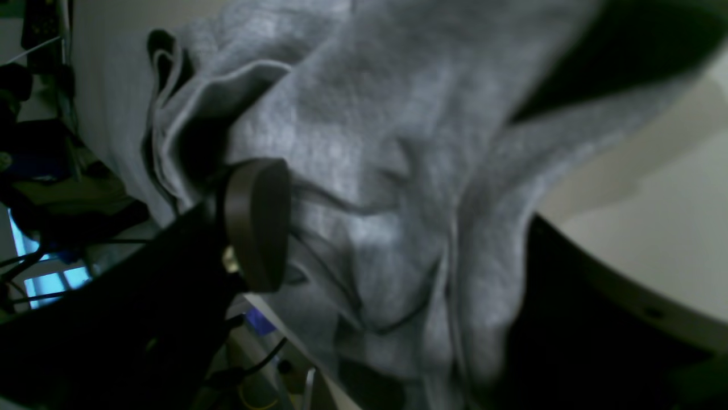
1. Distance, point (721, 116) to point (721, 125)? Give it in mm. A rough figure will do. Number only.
2
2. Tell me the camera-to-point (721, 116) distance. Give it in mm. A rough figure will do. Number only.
63
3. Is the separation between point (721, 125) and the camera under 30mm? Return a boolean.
false
